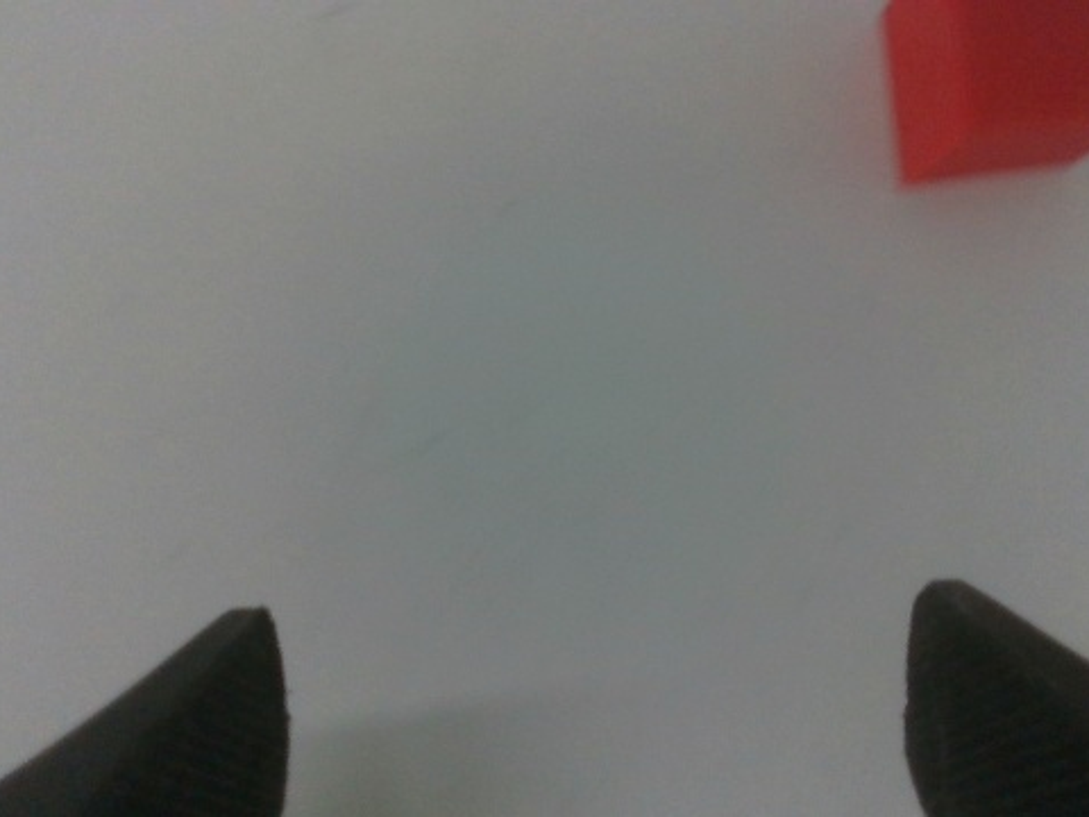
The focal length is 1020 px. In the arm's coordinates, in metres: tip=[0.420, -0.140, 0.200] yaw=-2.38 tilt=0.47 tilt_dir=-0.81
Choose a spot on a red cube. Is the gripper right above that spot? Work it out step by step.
Red cube: pixel (1024, 76)
Going straight down, the gripper lands at: (600, 566)
Offset right in the image: about 0.104 m
Offset up in the image: about 0.114 m
Image right, in the arm's axes = (cos(yaw), sin(yaw)) = (cos(-2.38), sin(-2.38)) = (-0.724, -0.690)
Image up, in the arm's axes = (-sin(yaw), cos(yaw)) = (0.690, -0.724)
Move = offset right * image right + offset up * image up = 0.104 * (-0.724, -0.690) + 0.114 * (0.690, -0.724) = (0.003, -0.154) m
Goal = tip + move = (0.420, -0.140) + (0.003, -0.154) = (0.423, -0.294) m
Length of the move = sqrt(0.003^2 + (-0.154)^2) = 0.154 m
Lined up (within 0.02 m)? 0.154 >= 0.02, so no
